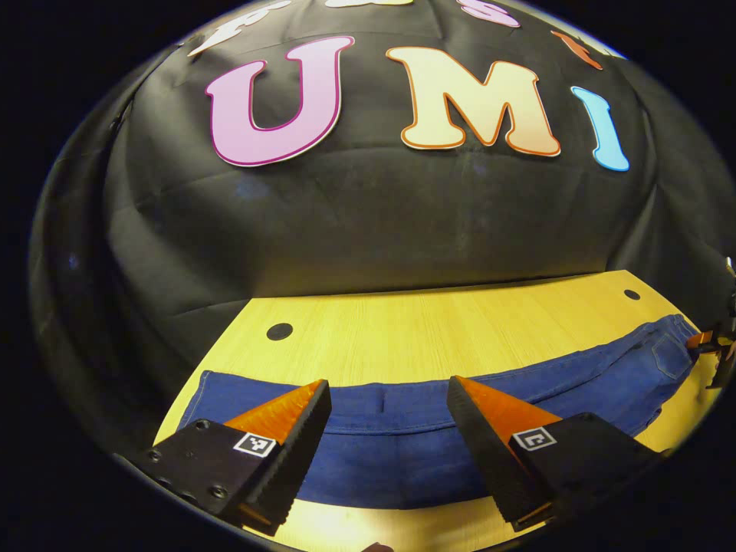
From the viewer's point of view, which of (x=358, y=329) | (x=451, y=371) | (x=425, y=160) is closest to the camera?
(x=451, y=371)

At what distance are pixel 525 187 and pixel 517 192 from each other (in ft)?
0.07

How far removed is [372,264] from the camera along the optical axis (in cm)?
47.9

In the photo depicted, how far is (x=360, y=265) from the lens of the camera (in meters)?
0.48

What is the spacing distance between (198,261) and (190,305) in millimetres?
168

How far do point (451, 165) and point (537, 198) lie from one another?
0.19 m

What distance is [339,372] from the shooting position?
333 millimetres

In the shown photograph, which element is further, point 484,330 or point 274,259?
point 274,259

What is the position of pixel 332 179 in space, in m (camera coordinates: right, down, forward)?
(-0.062, -0.183, 0.381)

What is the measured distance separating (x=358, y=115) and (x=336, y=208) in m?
0.19

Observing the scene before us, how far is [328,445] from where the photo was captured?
20.6 centimetres

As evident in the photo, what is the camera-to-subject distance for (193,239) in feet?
1.49

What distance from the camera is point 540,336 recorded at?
12.53 inches

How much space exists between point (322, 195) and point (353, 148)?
10.5 centimetres

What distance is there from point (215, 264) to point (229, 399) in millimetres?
352

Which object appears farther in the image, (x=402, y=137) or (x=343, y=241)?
(x=343, y=241)

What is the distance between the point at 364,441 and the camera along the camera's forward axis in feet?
0.68

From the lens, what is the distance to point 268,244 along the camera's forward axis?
18.17 inches

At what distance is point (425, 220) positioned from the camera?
16.34 inches

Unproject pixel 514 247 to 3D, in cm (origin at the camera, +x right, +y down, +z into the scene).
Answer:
(29.2, -6.8, 42.8)

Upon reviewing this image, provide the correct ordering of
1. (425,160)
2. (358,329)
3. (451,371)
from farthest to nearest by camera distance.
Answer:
(358,329) → (425,160) → (451,371)

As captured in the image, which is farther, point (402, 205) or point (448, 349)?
point (402, 205)

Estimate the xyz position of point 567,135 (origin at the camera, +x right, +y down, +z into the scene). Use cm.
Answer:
(38.9, -32.8, 28.4)
